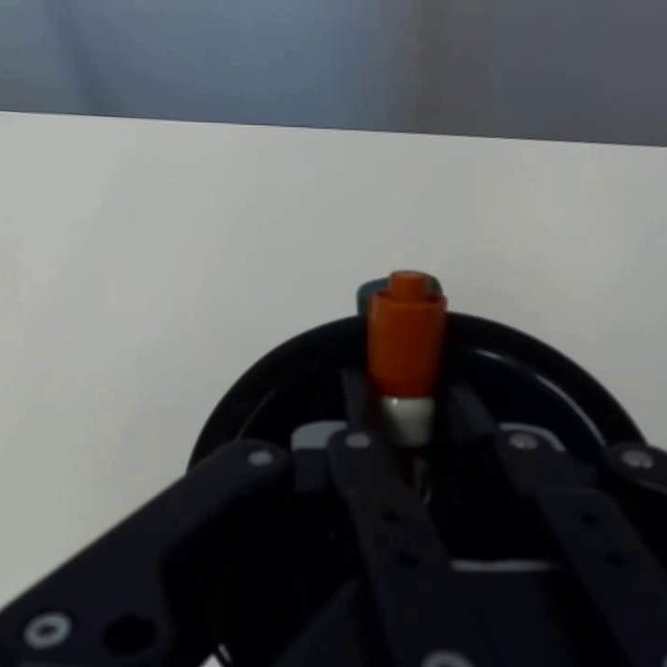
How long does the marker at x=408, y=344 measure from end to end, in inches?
1.6 inches
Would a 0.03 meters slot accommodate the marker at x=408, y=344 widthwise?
Yep
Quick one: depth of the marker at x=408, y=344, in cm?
15.5 centimeters
